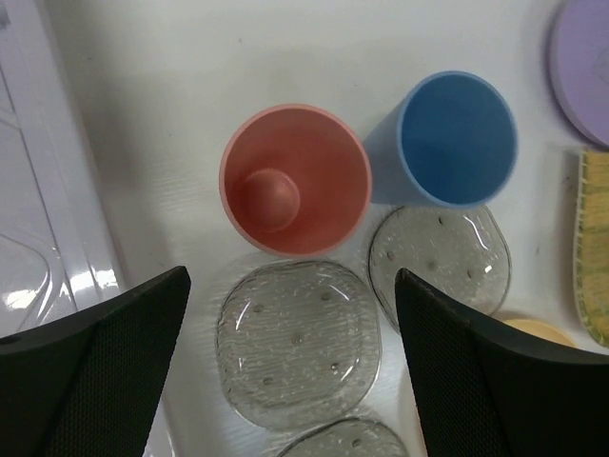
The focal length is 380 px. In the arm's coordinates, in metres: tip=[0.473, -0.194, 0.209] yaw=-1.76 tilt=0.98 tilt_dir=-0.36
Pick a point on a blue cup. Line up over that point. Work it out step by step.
Blue cup: pixel (442, 149)
Where the gripper would land: (246, 267)
Offset right in the picture ≈ 0.148 m
Offset up in the picture ≈ 0.097 m
Picture right, in the arm's axes = (cos(yaw), sin(yaw)) = (cos(-1.76), sin(-1.76)) = (-0.188, -0.982)
Picture up, in the arm's axes = (-sin(yaw), cos(yaw)) = (0.982, -0.188)
Move = offset right · picture right + offset up · picture up = 0.148 · (-0.188, -0.982) + 0.097 · (0.982, -0.188) = (0.067, -0.164) m
Target = tip + move = (0.473, -0.194) + (0.067, -0.164) = (0.540, -0.358) m
Length of the move = √(0.067² + (-0.164)²) = 0.177 m
Lined up before the move (within 0.02 m)? 0.177 ≥ 0.02, so no
